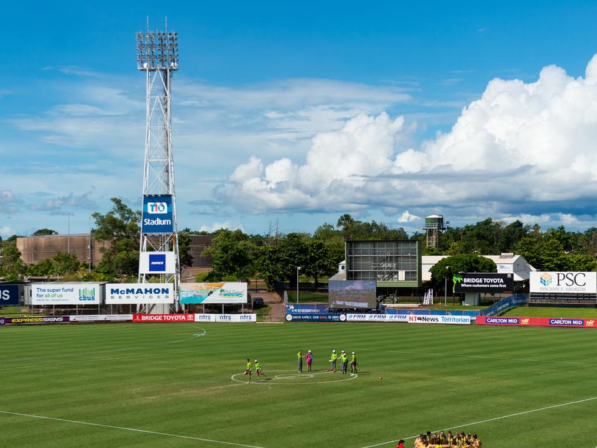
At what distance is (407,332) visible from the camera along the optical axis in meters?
78.0

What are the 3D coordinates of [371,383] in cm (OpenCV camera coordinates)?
(443, 967, 4489)

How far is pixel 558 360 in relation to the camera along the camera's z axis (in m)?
54.7

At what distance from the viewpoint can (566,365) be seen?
52070 millimetres

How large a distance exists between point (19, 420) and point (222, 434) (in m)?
10.8

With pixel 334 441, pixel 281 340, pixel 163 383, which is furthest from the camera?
pixel 281 340

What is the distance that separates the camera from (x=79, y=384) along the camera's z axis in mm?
46782

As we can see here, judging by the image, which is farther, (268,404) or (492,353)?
(492,353)

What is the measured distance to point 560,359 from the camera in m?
55.0

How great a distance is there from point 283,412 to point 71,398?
1308 cm

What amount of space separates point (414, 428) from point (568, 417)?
802cm

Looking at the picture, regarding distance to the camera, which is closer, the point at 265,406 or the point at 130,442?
the point at 130,442

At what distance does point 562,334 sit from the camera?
74.2 meters

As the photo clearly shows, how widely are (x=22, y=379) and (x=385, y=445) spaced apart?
28732 mm

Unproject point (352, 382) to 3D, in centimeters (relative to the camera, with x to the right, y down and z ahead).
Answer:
(333, 970, 4539)

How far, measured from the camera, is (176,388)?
44223mm

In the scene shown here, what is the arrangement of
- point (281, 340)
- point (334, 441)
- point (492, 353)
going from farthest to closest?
point (281, 340) > point (492, 353) > point (334, 441)

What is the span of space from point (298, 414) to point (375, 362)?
62.8ft

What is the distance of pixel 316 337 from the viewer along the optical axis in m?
74.3

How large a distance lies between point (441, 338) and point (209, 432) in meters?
42.6

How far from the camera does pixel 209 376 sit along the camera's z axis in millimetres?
48935

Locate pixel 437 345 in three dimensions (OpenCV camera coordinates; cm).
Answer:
(1229, 1076, 6536)
